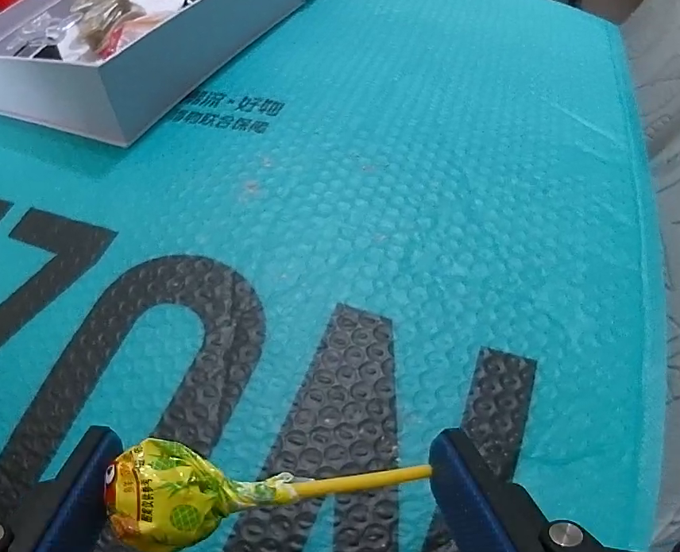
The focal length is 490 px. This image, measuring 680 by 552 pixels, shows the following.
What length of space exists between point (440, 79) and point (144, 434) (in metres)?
0.269

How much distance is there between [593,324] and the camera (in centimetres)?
19.0

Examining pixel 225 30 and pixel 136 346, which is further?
pixel 225 30

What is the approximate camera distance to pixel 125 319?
0.194 m

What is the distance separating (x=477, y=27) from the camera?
0.340m

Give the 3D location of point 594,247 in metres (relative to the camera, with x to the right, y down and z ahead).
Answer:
(0.124, -0.015, 0.214)

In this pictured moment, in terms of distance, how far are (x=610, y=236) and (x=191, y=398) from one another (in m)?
0.208

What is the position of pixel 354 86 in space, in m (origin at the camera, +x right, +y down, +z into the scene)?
(0.011, -0.119, 0.292)

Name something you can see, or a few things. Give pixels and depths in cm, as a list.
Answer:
- white box [128, 75]: 24.1 cm
- big blue mat [367, 140]: 26.1 cm
- yellow lollipop [169, 497]: 8.6 cm

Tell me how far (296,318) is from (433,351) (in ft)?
0.184

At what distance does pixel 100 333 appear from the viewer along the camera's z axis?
0.624 ft

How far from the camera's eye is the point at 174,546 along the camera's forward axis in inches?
3.33

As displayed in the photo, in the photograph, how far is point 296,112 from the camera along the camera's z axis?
0.912ft

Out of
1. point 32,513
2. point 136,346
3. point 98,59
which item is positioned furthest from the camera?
point 98,59

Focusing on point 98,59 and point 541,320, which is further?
point 98,59

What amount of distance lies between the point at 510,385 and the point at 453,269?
58 mm

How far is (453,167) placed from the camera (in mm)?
248

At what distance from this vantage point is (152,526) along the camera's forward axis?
3.24 inches
